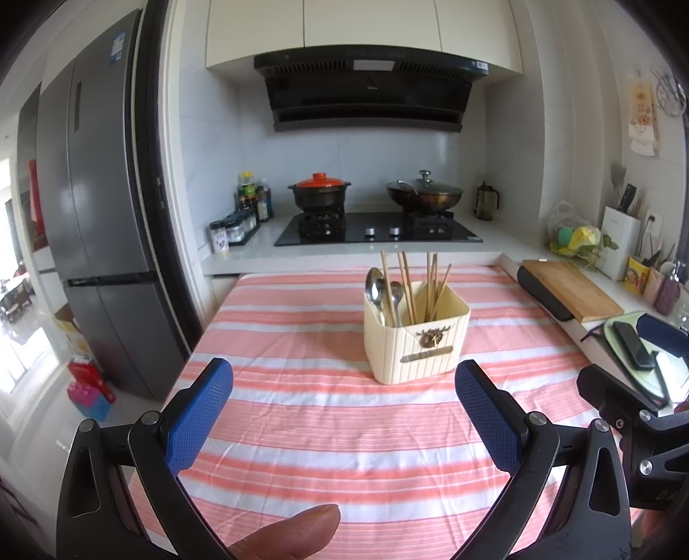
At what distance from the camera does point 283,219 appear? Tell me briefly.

Estimated at 47.9 in.

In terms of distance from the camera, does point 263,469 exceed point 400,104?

No.

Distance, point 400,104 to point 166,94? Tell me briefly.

~36.1 in

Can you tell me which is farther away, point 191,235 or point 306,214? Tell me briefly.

Point 306,214 is further away.

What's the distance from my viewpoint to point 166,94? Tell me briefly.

Depth: 19.5 in.

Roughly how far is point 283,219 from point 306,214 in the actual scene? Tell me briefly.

~9.4 in

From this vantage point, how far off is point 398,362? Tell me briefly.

Somewhere near 15.9 in.

